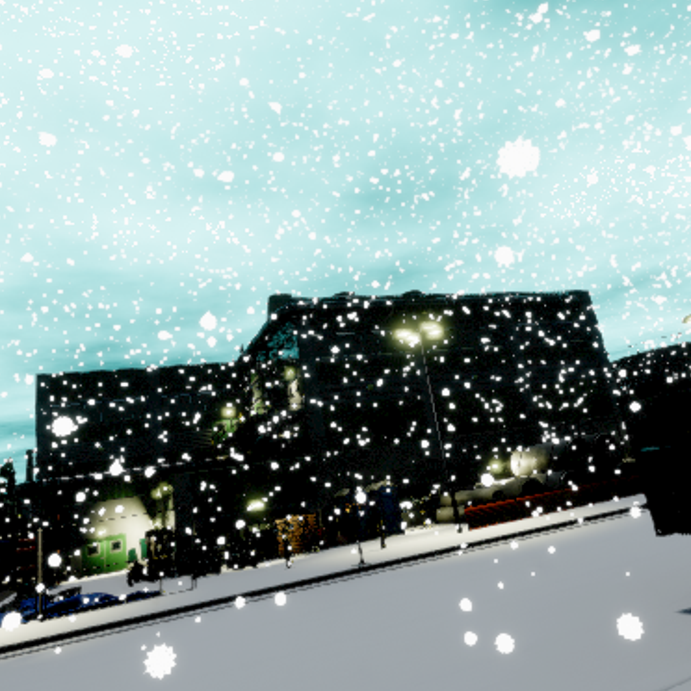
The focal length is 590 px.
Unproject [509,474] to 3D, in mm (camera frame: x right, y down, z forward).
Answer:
(11144, 8581, 40568)

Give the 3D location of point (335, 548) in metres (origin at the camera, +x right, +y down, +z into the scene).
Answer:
(-0.49, 10.76, 32.75)

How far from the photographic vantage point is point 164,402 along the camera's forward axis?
1959 inches

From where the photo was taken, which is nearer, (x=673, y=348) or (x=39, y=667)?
(x=39, y=667)

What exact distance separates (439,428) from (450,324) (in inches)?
566

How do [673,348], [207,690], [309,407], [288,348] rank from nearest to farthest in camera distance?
[207,690] < [309,407] < [288,348] < [673,348]

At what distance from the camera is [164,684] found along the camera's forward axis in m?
11.4

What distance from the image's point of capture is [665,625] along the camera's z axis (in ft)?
31.4

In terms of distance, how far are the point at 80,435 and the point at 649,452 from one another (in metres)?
44.7

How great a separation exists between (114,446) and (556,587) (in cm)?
4068

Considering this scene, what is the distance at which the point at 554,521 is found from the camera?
26.0 m

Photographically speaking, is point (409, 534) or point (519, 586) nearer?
point (519, 586)

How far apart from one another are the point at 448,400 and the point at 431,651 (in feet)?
100

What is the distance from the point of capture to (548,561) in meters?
17.4

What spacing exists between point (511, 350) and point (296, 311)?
16.7 m

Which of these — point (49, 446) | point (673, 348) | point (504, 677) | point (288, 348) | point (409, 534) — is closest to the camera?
point (504, 677)

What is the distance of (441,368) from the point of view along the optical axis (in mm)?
40890

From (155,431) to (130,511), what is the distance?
6.11m

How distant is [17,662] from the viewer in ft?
53.3

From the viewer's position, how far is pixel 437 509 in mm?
37947

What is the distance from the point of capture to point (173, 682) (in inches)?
449

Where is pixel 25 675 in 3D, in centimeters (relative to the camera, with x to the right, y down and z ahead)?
(-731, 748, 1443)
